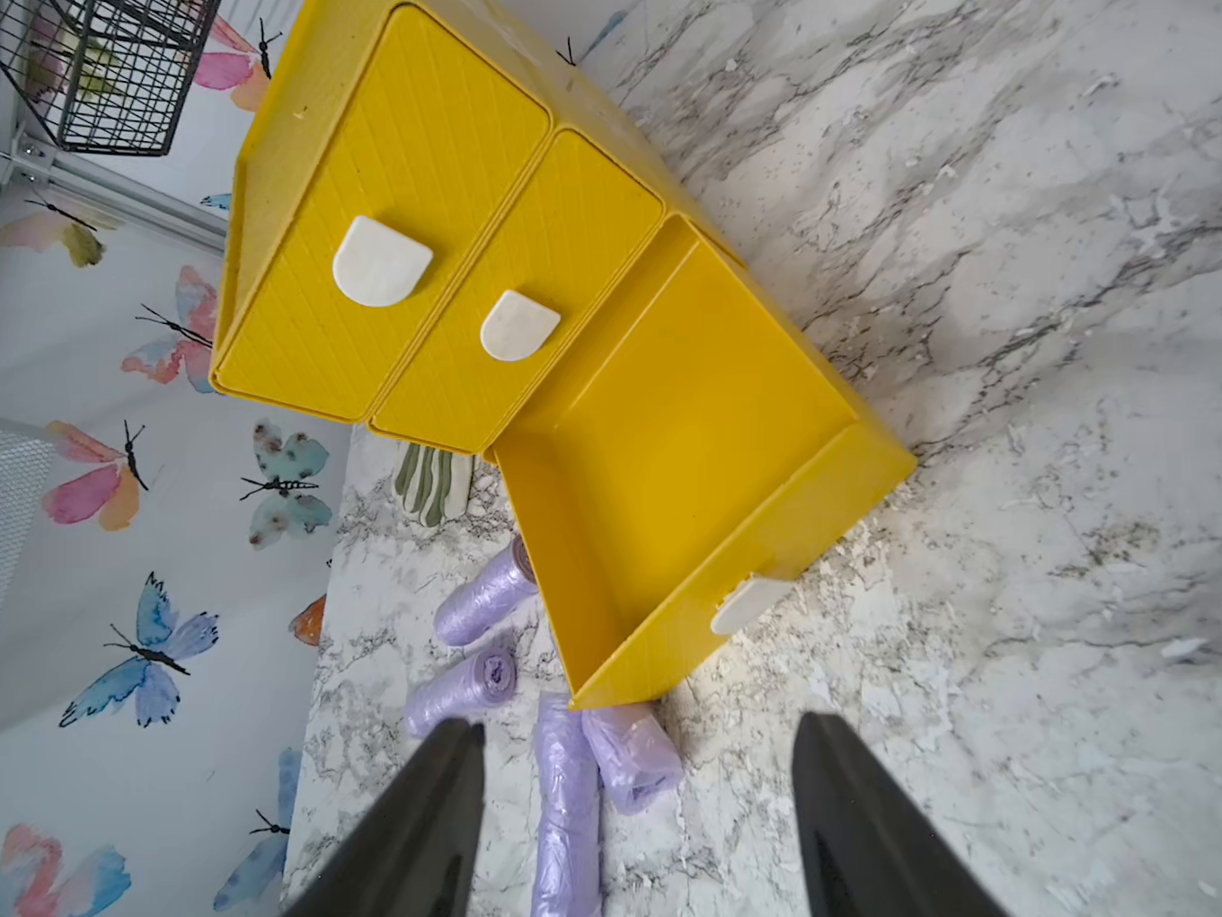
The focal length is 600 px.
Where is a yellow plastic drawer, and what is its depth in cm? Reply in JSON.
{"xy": [584, 215], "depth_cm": 28.8}
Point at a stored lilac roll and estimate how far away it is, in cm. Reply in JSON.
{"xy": [566, 874], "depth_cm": 31.1}
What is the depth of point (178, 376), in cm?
70.6
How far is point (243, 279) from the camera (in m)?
0.294
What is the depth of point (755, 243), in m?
0.364
